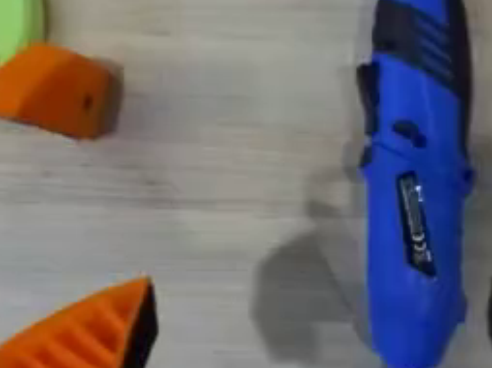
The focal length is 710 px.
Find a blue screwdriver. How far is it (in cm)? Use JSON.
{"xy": [415, 78], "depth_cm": 32.9}
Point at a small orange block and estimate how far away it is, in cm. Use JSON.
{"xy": [49, 88], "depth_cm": 31.2}
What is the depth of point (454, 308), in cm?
33.7
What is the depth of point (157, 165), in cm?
37.8
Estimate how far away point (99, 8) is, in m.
0.37
